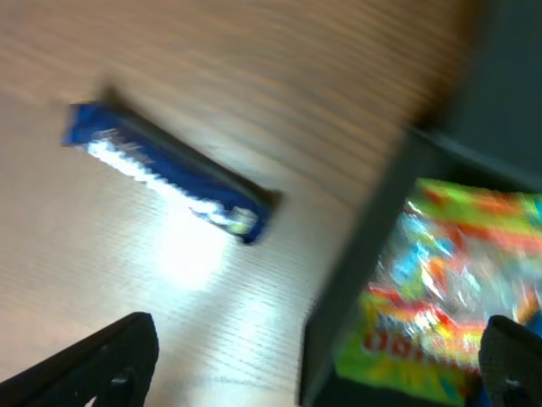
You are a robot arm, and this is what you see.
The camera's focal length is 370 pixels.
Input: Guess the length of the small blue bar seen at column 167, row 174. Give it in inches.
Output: 6 in.
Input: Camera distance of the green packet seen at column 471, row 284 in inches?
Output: 10 in.
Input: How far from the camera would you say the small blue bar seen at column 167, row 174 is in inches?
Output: 9 in.
